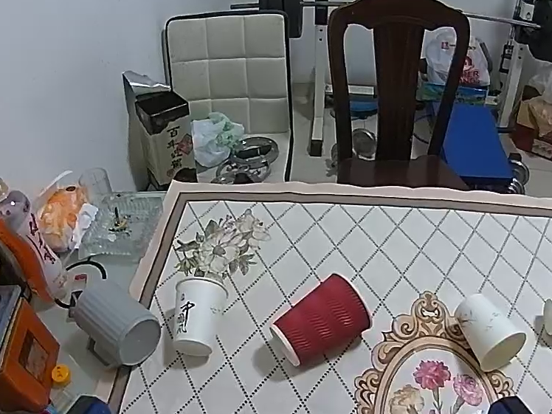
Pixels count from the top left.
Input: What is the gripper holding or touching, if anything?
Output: The gripper does not appear to be holding anything.
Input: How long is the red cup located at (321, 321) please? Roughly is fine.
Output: 118 millimetres
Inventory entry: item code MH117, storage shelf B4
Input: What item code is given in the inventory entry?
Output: MH117
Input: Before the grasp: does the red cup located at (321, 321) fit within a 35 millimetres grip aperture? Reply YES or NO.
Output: NO
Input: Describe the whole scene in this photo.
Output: A table with a floral, diamond-patterned cover holds several cups, some upright and some lying on their sides. Bottles, a glass tray and other clutter sit along the left side. Behind the table are two chairs, bags and what looks like exercise equipment.
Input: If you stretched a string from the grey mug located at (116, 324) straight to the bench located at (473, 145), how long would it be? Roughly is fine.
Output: 1643 millimetres
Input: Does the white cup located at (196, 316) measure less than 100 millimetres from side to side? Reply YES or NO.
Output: YES
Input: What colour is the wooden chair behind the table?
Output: Dark brown
